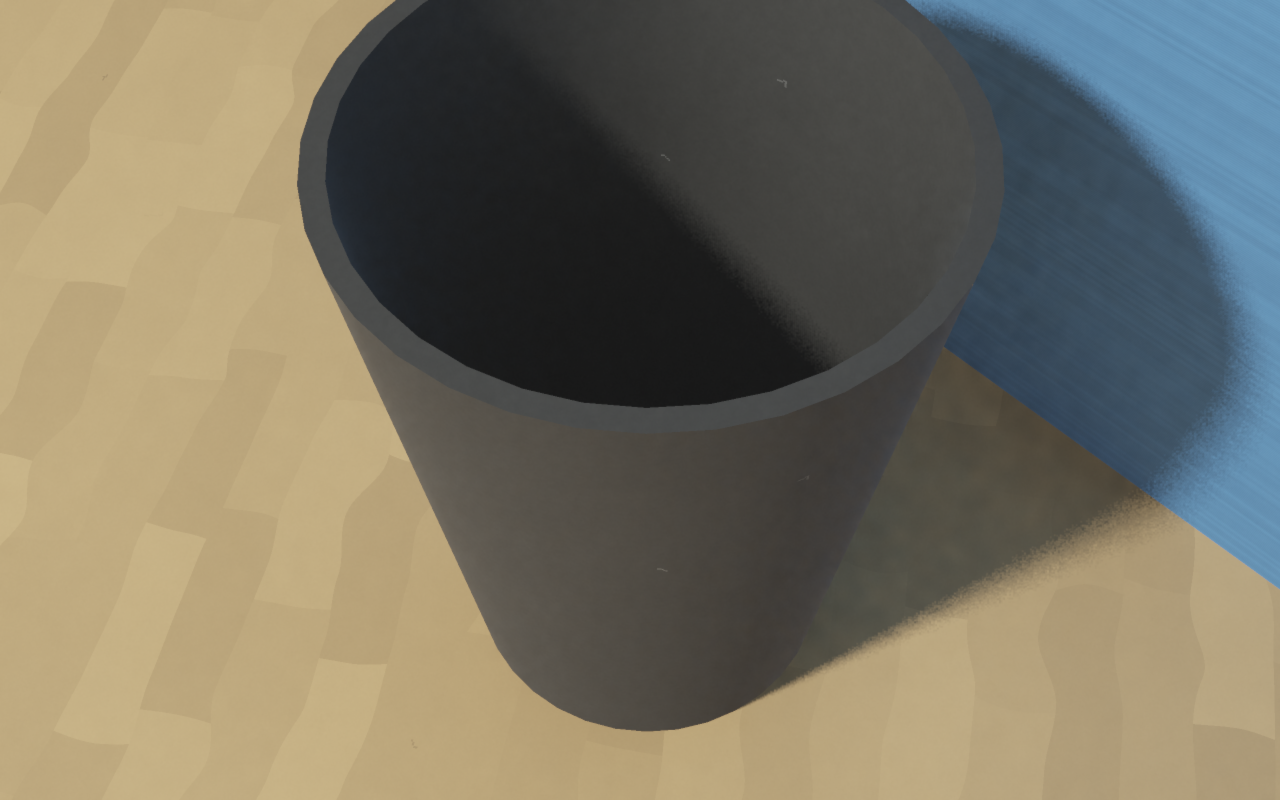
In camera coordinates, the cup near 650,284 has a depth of 0.232 m.
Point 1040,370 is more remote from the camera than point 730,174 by 0.043 m.
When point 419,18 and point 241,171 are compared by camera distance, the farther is point 241,171.
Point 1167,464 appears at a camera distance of 0.248 m.
